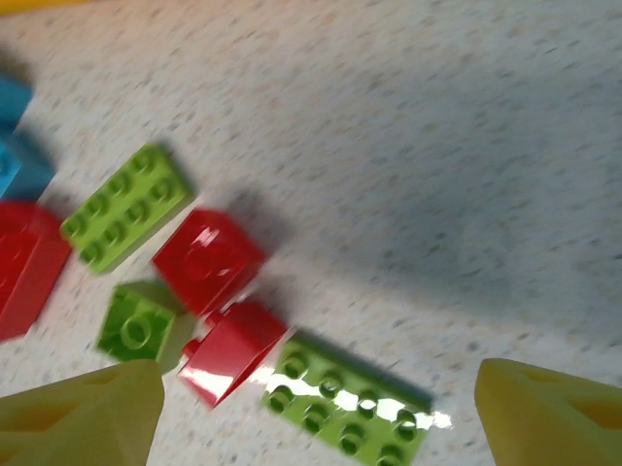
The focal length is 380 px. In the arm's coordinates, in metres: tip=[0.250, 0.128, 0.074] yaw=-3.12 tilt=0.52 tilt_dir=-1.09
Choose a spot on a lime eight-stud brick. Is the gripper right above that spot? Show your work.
Lime eight-stud brick: pixel (345, 408)
Where the gripper would land: (357, 321)
Gap right in the picture: about -0.005 m
Gap up in the picture: about -0.033 m
Picture right, in the arm's axes = (cos(yaw), sin(yaw)) = (cos(-3.12), sin(-3.12)) = (-1.000, -0.022)
Picture up, in the arm's axes = (-sin(yaw), cos(yaw)) = (0.022, -1.000)
Move = gap right * picture right + gap up * picture up = -0.005 * (-1.000, -0.022) + (-0.033) * (0.022, -1.000) = (0.004, 0.033) m
New position = tip + move = (0.250, 0.128) + (0.004, 0.033) = (0.254, 0.161) m
Distance to move = sqrt(0.004^2 + 0.033^2) = 0.033 m
Lined up (within 0.02 m)? 0.033 >= 0.02, so no
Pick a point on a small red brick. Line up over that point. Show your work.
Small red brick: pixel (230, 349)
Where the gripper would land: (357, 321)
Gap right in the picture: about -0.043 m
Gap up in the picture: about -0.007 m
Picture right, in the arm's axes = (cos(yaw), sin(yaw)) = (cos(-3.12), sin(-3.12)) = (-1.000, -0.022)
Picture up, in the arm's axes = (-sin(yaw), cos(yaw)) = (0.022, -1.000)
Move = gap right * picture right + gap up * picture up = -0.043 * (-1.000, -0.022) + (-0.007) * (0.022, -1.000) = (0.043, 0.008) m
New position = tip + move = (0.250, 0.128) + (0.043, 0.008) = (0.293, 0.136) m
Distance to move = sqrt(0.043^2 + 0.008^2) = 0.044 m
Lined up before moving (within 0.02 m)? 0.044 >= 0.02, so no
